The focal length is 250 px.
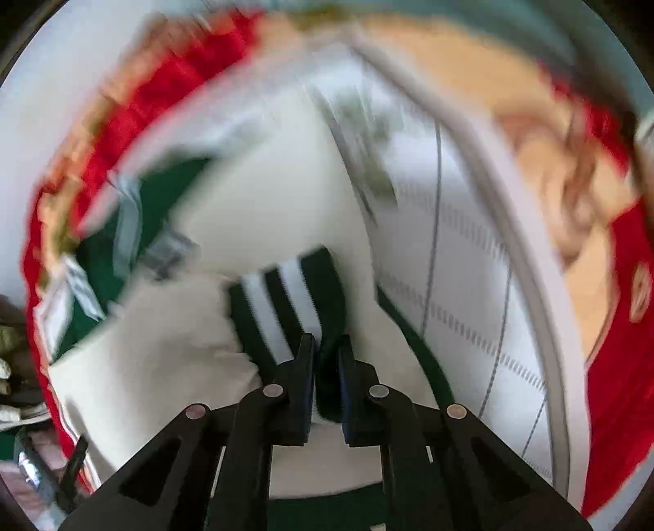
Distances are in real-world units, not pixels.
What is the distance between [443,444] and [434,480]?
0.022 m

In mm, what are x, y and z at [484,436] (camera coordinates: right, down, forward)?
(48, 49, 55)

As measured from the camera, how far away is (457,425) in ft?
0.204

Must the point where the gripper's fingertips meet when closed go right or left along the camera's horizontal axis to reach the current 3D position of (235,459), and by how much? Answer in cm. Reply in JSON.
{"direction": "left", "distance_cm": 2.5}

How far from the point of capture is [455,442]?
2.19 inches

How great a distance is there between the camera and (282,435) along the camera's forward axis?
2.56 inches

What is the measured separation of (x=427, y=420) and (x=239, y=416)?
0.060 meters

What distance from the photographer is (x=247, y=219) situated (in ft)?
0.459

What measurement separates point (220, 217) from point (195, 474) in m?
0.135

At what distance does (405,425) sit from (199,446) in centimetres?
6.1

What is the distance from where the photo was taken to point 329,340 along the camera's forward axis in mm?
115

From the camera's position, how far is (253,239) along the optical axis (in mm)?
139

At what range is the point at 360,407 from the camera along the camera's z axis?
0.243 feet

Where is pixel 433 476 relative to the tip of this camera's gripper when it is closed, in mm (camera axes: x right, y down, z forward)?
(24, 12, -86)

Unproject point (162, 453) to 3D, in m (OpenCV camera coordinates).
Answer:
(-0.051, 0.054, 0.050)

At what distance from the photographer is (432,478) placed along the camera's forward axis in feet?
0.140

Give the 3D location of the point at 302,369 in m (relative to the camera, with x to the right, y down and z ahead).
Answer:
(-0.010, 0.035, 0.092)

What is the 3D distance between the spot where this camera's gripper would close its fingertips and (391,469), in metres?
0.083

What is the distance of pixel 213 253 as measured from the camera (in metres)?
0.139

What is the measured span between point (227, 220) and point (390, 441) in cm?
13.9

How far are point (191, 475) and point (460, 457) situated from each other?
7.4cm
